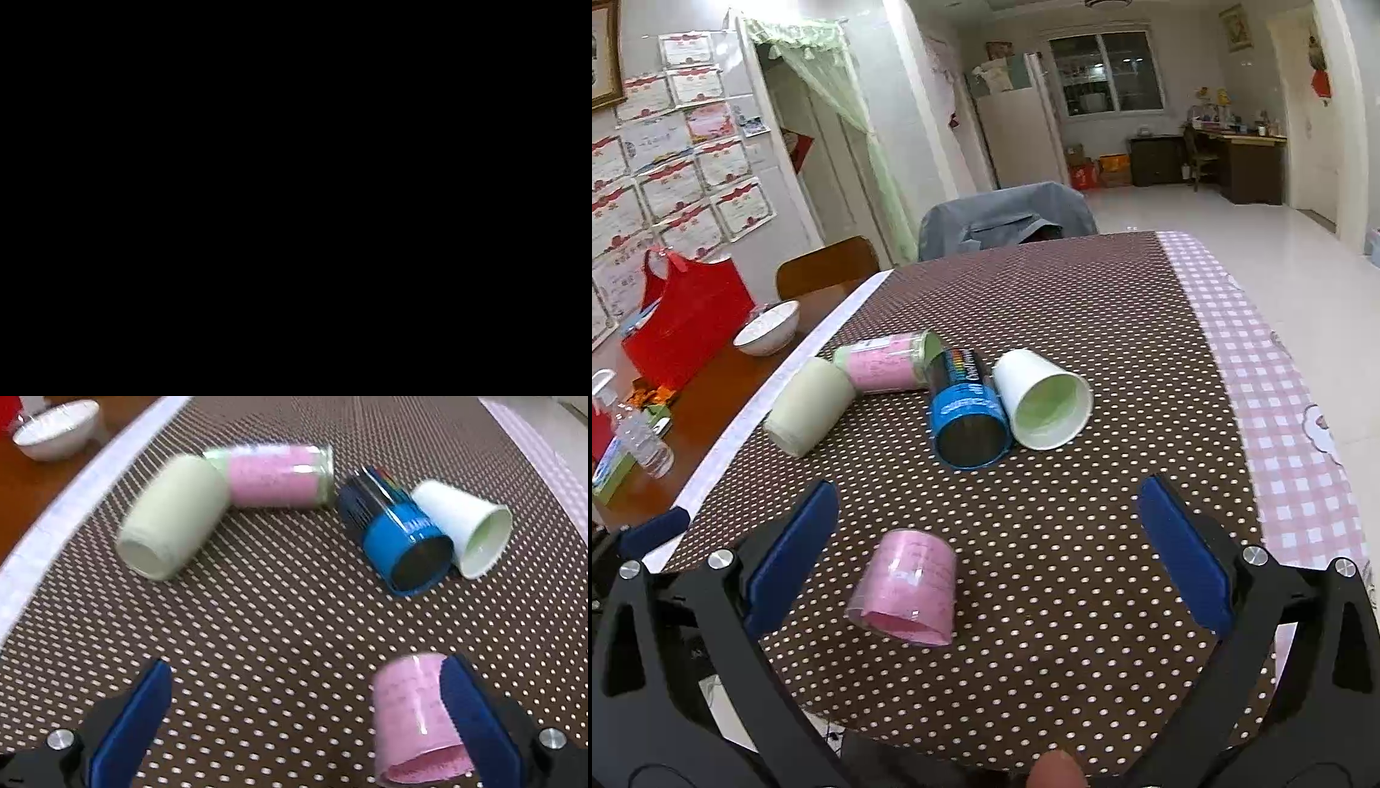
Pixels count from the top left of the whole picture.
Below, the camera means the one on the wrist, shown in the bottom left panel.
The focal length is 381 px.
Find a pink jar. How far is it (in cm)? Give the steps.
Pixel: (275, 475)
Edges: (225, 475), (332, 475)
Apparent span = 332 - 225 = 107 px
True span ≈ 10.4 cm
Depth = focal length * true span / apparent span = 381 * 10.4 / 107 = 37.0 cm
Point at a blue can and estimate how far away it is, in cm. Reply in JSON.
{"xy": [396, 533], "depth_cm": 28.8}
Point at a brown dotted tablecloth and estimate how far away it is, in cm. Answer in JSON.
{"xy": [275, 627], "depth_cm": 29.2}
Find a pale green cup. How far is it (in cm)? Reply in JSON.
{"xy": [171, 525], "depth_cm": 30.2}
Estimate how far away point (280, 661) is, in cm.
27.0
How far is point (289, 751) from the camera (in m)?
0.218
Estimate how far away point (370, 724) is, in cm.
23.4
